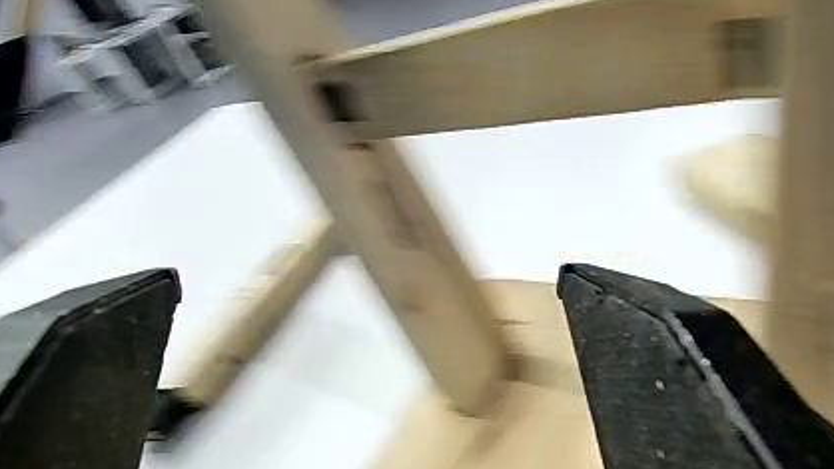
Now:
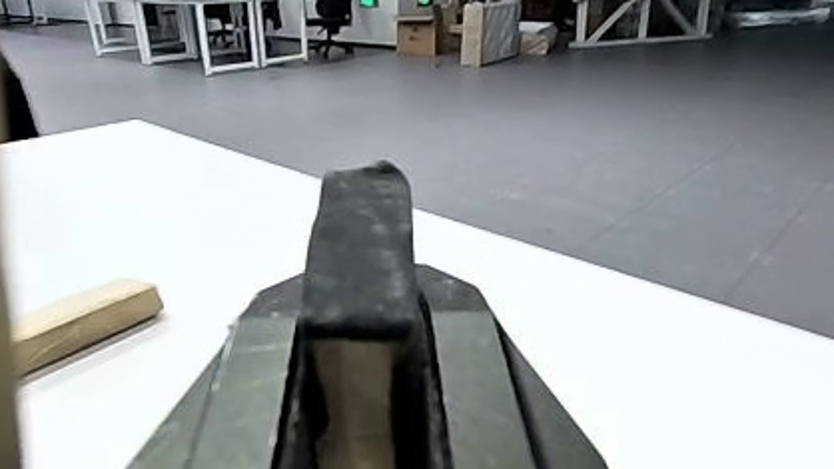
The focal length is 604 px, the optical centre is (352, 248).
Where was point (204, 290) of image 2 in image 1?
hidden
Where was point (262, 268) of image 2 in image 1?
hidden
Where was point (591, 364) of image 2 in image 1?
hidden
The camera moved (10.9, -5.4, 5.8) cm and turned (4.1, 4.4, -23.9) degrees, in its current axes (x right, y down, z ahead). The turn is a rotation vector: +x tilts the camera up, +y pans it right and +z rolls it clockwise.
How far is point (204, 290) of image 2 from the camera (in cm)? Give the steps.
Same point in image 1: hidden, so can't triangulate
Estimated depth ≈ 42.0 cm
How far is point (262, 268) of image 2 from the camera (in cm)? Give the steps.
Same point in image 1: hidden, so can't triangulate
Estimated depth ≈ 44.5 cm
